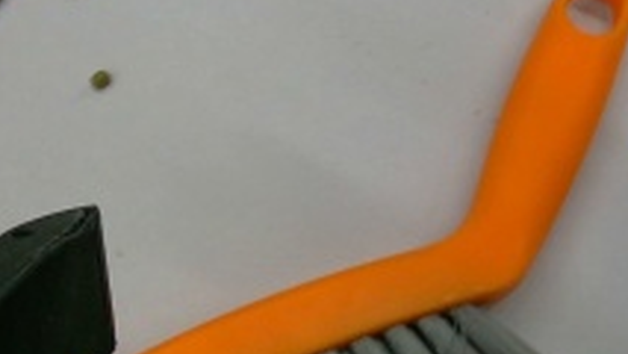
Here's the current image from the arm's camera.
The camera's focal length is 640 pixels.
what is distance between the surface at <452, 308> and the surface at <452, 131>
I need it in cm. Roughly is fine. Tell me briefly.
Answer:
The distance separating the surface at <452, 308> and the surface at <452, 131> is roughly 5 centimeters.
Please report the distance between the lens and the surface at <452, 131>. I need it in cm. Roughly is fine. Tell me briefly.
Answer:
The surface at <452, 131> has a depth from the camera of 18 centimeters.
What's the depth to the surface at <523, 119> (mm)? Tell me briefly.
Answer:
The depth of the surface at <523, 119> is 161 millimeters.
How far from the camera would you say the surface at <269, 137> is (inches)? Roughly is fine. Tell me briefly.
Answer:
In this image, the depth of the surface at <269, 137> is roughly 7 inches.
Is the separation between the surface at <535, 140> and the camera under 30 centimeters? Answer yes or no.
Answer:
yes
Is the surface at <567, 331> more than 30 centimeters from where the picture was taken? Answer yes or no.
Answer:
no
